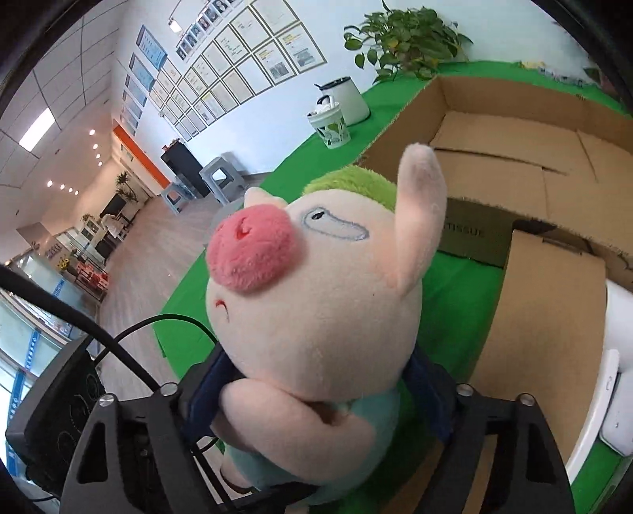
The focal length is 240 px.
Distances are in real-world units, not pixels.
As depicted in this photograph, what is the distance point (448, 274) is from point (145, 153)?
5802 millimetres

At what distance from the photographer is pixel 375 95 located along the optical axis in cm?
58.9

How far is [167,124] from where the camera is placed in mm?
2408

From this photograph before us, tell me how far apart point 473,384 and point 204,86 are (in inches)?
103.40

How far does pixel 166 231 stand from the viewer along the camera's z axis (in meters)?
3.01

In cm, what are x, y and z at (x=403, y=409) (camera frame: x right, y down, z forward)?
(6.3, 9.7, 14.9)

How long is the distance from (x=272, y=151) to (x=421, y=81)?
1763mm

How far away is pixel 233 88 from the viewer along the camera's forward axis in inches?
59.44

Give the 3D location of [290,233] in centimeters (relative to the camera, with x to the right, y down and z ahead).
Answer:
(-0.9, -1.4, 7.9)

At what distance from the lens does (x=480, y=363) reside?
10.1cm

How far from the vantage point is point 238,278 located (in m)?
0.07

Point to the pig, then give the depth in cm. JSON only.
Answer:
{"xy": [316, 308], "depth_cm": 7.2}

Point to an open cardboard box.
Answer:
[514,130]

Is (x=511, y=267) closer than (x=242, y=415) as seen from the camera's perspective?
No

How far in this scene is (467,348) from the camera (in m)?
0.16

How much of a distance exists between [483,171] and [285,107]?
1.75 meters

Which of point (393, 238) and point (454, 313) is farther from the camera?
point (454, 313)

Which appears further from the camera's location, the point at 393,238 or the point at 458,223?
the point at 458,223

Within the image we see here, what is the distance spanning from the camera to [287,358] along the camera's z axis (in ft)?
0.23
